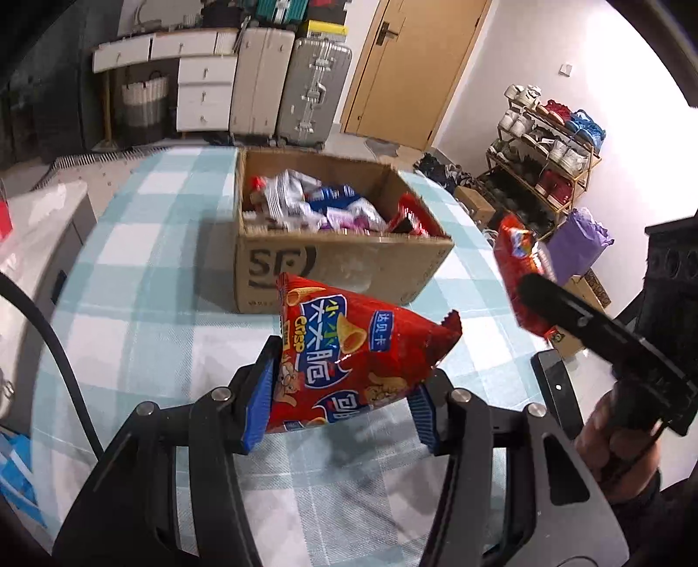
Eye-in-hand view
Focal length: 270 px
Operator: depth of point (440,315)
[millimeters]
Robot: approximately 327 millimeters
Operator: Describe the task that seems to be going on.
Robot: Snack bags seem to be being moved into or out of a cardboard box on a table.
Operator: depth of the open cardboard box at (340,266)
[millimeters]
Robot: approximately 219 millimeters
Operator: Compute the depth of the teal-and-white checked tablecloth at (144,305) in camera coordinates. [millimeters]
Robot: approximately 224 millimeters
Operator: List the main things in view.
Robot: Snack bags, cardboard box, checked tablecloth, suitcases, shoe rack, drawers, door
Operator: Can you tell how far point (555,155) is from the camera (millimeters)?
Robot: approximately 1023 millimeters
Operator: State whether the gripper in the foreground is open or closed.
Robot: Partly open, around a snack bag
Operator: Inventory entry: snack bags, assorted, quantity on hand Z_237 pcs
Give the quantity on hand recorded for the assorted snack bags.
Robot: Z_237 pcs
